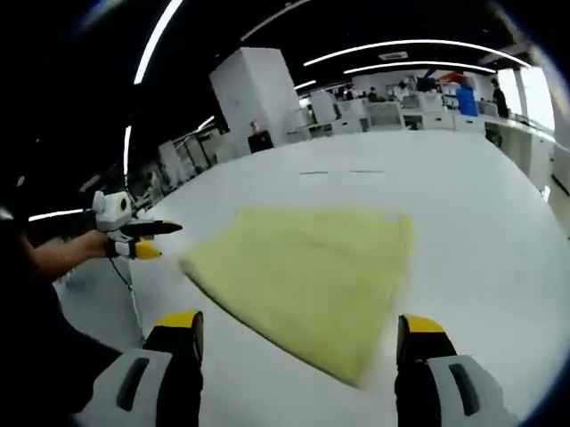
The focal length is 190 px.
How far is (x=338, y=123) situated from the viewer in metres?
2.077

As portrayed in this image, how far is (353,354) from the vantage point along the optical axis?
0.130m

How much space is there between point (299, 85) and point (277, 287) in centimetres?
612.7

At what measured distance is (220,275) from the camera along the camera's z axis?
0.273m

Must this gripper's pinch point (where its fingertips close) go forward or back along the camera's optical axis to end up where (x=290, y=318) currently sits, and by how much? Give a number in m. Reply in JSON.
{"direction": "forward", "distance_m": 0.053}

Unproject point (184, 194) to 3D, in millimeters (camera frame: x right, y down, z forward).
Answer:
(-720, -219, 1067)

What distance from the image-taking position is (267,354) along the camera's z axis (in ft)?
0.505

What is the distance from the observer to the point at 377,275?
7.34 inches

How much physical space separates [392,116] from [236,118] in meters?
2.527

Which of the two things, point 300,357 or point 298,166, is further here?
point 298,166

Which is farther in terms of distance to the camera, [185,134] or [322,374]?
[185,134]

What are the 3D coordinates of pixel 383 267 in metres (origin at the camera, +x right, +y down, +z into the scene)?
(0.098, 0.044, 0.191)

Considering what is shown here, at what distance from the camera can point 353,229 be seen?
25.8 centimetres

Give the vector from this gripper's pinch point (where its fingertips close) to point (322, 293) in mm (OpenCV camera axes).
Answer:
(18, 15, 67)

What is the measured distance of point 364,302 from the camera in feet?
0.551

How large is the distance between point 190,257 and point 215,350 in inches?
9.20

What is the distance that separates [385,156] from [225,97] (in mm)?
3449

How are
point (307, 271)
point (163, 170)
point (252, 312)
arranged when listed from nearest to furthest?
point (252, 312), point (307, 271), point (163, 170)

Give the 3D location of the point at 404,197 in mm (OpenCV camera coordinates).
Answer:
(189, -52, 285)

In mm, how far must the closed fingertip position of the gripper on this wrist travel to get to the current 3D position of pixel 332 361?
64

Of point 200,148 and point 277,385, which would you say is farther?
point 200,148

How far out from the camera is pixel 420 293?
0.489 ft

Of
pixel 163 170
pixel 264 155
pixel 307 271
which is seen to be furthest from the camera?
pixel 163 170

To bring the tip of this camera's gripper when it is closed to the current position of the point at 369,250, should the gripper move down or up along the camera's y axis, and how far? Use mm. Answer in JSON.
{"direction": "up", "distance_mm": 28}

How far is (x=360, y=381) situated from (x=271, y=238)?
0.243 metres

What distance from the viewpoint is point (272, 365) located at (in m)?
0.143

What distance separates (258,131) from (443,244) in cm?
298.0
